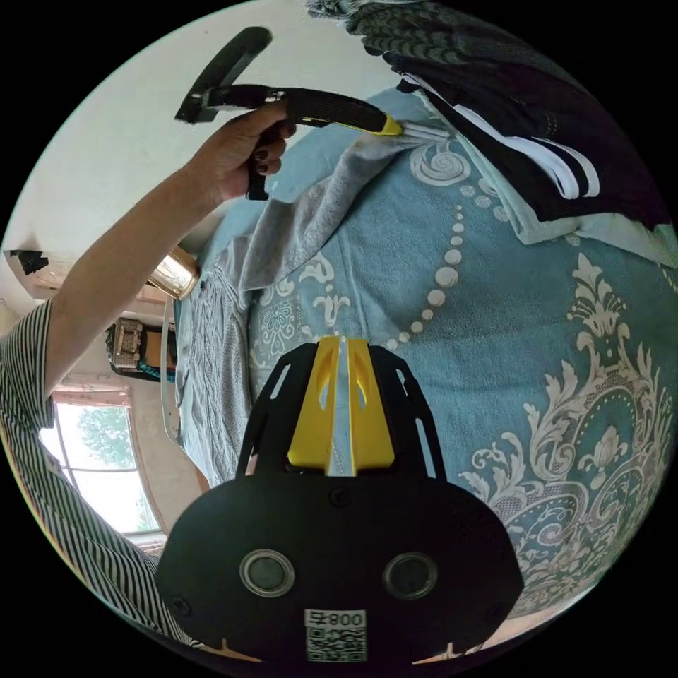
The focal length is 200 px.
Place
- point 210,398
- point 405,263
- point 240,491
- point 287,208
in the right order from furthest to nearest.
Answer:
point 210,398 > point 287,208 > point 405,263 > point 240,491

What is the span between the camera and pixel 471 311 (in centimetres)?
17.5

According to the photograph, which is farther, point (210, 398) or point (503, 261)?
point (210, 398)

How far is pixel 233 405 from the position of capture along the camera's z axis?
0.443 metres

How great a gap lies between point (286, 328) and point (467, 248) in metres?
0.300

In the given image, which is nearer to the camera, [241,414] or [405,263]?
[405,263]

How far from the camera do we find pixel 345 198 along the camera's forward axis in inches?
10.11

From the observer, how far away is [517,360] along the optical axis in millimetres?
144

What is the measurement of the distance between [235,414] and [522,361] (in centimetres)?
54.4

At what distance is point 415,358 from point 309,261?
23.8 cm

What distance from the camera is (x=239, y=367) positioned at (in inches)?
16.43

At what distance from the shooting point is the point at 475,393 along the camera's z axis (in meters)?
0.167

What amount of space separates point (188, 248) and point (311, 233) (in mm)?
1012

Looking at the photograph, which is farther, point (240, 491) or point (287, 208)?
point (287, 208)

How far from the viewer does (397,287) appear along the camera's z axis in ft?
0.745

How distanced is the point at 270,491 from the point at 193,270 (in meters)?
1.099

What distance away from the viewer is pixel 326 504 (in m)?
0.044

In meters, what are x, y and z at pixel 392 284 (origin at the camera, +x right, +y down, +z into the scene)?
(0.060, -0.074, 0.232)

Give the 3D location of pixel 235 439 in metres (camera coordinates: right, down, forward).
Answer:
(-0.273, 0.238, 0.437)

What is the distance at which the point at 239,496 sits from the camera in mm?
43

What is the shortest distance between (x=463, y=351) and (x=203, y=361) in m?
0.773

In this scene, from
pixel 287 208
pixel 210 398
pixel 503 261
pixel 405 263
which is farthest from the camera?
pixel 210 398

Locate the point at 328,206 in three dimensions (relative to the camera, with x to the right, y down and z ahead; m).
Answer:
(-0.022, -0.217, 0.268)
